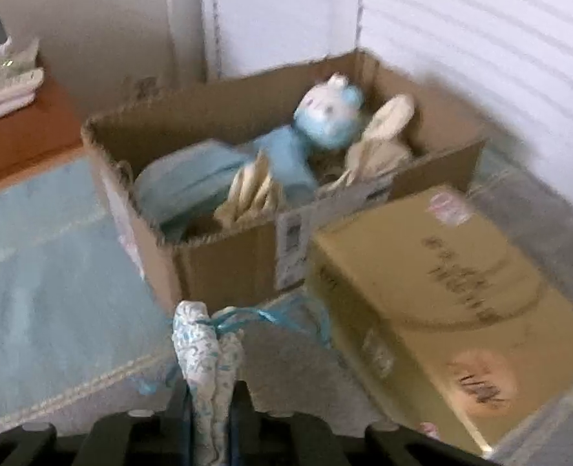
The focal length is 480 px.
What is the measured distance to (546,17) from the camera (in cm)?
32.1

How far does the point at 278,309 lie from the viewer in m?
0.268

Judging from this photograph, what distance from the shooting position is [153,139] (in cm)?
31.1

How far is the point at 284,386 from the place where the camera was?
0.769 ft

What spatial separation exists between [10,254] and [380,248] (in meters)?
0.240

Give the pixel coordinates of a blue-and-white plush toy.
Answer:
[325,121]

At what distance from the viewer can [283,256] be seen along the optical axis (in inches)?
9.79

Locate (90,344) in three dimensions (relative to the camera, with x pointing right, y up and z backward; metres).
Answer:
(-0.107, -0.061, -0.245)

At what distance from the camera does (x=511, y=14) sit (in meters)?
0.348

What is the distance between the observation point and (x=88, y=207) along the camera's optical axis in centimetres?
32.6

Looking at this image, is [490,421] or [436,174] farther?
[436,174]

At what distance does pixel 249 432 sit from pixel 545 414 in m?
0.207

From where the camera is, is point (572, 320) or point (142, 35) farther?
point (142, 35)

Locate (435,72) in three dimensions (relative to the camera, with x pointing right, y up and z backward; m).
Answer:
(0.153, 0.161, -0.450)

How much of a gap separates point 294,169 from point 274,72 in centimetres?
8.6

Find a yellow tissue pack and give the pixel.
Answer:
[444, 296]

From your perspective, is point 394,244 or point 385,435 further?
point 394,244

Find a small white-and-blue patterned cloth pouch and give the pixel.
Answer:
(203, 360)

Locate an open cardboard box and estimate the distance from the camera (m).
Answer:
(238, 257), 0.230 m

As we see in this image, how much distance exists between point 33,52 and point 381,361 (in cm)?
70.7

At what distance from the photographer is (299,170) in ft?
0.984
